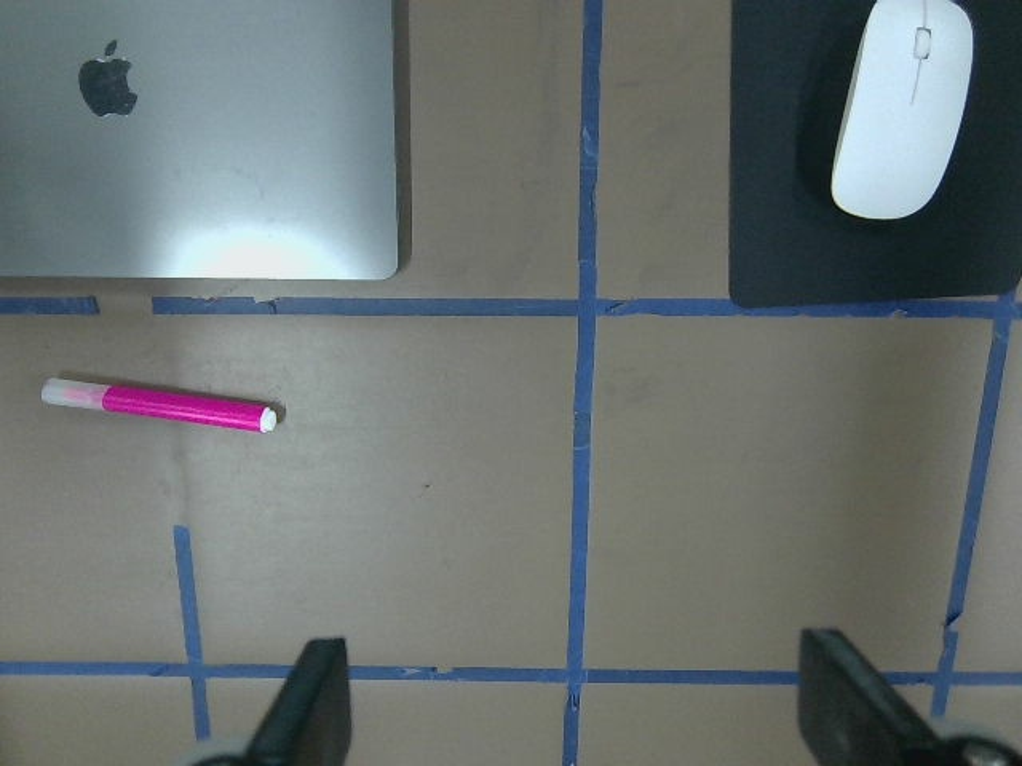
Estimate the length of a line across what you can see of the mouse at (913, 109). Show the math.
True size ~ 6.0 cm
Edge pixels: (848, 96), (961, 120)
Apparent size = sqrt((961 - 848)**2 + (120 - 96)**2) = 116 px
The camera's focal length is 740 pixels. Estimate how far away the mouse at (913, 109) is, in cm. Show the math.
Depth = focal length * true size / apparent size = 740 * 6.0 / 116 = 38.3 cm
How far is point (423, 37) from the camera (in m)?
0.386
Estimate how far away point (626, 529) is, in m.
0.447
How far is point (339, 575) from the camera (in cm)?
45.7
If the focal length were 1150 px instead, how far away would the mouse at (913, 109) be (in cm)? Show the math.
Depth = focal length * true size / apparent size = 1150 * 6.0 / 116 = 59.5 cm
